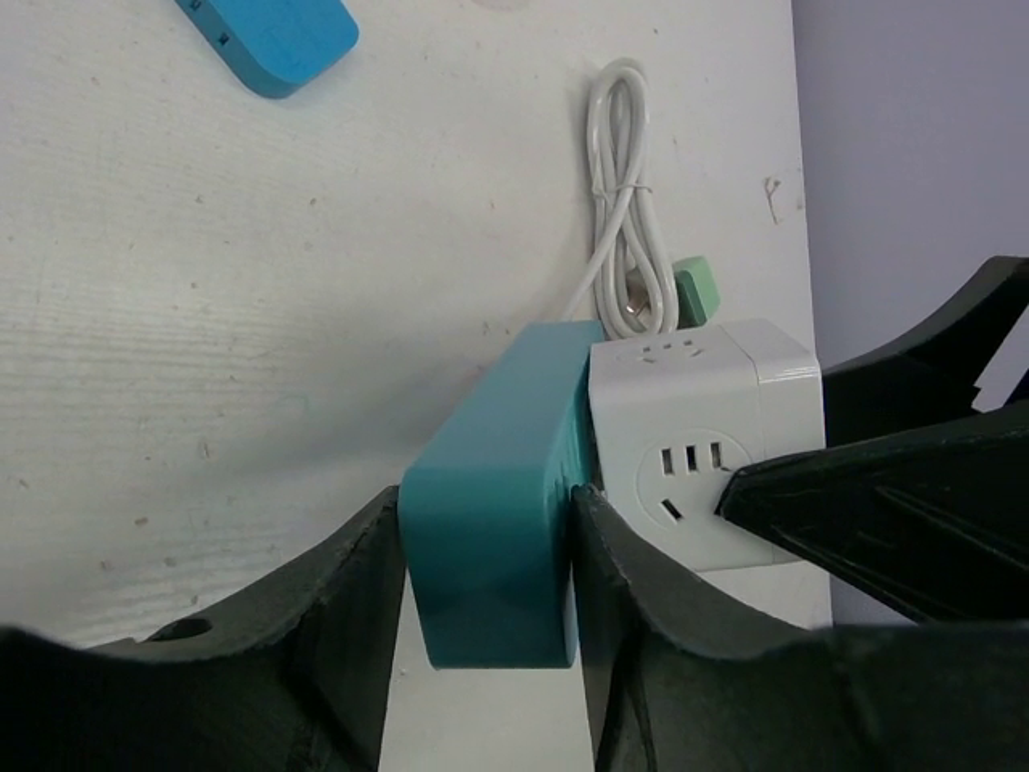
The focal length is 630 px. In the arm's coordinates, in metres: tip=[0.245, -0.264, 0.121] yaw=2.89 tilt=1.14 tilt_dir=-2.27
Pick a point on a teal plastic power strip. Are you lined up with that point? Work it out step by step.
Teal plastic power strip: at (484, 497)
Spot straight below the gripper: (282, 483)
Offset right in the image ≈ -0.019 m (measured parallel to the ground, though from here the point appears right of the landing spot)
Offset up in the image ≈ 0.000 m
Image right, in the arm's axes = (cos(yaw), sin(yaw)) = (cos(2.89), sin(2.89)) = (-0.969, 0.249)
Image up, in the arm's axes = (-sin(yaw), cos(yaw)) = (-0.249, -0.969)
Move = offset right · image right + offset up · image up = -0.019 · (-0.969, 0.249) + 0.000 · (-0.249, -0.969) = (0.018, -0.005) m
New position = tip + move = (0.245, -0.264) + (0.018, -0.005) = (0.263, -0.269) m
Length of the move = √(0.018² + (-0.005)²) = 0.019 m
Lined up (within 0.02 m)? 0.019 < 0.02, so yes
